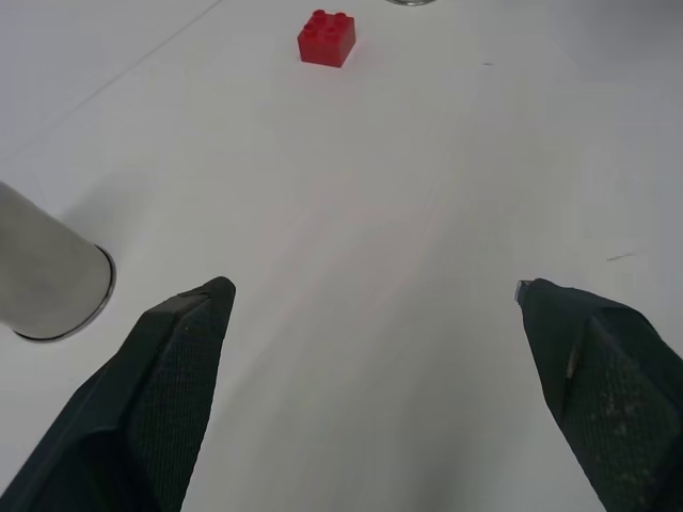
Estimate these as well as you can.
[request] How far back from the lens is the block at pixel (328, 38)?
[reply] Approximately 28 cm.
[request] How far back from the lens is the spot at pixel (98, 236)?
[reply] Approximately 24 cm.
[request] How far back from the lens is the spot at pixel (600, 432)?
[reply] Approximately 7 cm.
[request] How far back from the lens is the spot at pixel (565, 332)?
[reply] Approximately 8 cm.
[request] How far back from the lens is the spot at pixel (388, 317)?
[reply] Approximately 19 cm.
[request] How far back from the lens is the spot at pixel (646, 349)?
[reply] Approximately 6 cm.
